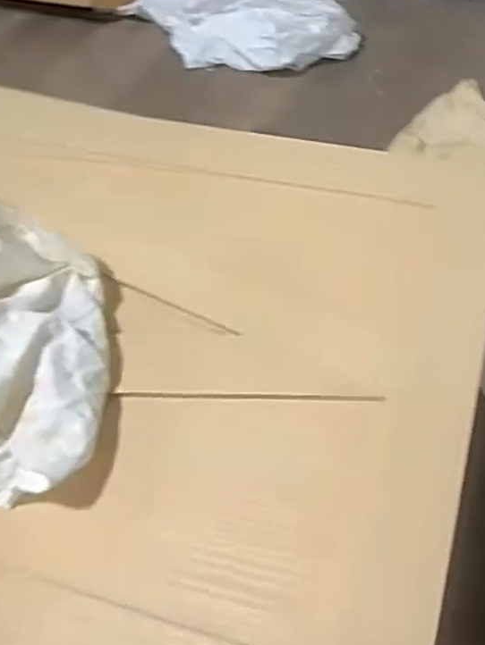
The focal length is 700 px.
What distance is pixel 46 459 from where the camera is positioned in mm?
379

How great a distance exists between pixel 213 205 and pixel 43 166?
0.150 meters

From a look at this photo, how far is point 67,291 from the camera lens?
450 mm

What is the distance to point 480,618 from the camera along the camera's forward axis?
46.1 centimetres

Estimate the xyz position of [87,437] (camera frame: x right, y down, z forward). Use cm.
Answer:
(-7.6, 5.3, 39.5)

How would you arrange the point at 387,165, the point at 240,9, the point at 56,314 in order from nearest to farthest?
1. the point at 56,314
2. the point at 387,165
3. the point at 240,9

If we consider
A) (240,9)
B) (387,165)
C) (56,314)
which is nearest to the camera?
(56,314)

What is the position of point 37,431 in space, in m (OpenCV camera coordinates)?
(-0.099, 0.049, 0.391)

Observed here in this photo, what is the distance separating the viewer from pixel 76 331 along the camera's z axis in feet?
1.383

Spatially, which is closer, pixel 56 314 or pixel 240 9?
pixel 56 314

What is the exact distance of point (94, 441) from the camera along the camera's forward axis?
40.5 cm

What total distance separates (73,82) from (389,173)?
0.444 metres

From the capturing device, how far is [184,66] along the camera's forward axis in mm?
881

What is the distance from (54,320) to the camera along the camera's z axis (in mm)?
416

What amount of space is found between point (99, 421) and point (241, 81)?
566 mm

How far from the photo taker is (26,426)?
15.61 inches

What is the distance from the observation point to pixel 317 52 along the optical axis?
816mm

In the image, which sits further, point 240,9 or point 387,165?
point 240,9

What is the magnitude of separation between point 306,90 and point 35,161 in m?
0.336

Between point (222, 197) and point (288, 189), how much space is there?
0.199 feet

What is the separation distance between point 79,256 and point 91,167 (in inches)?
8.06

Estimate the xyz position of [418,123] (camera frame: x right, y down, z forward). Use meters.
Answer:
(0.194, -0.221, 0.736)
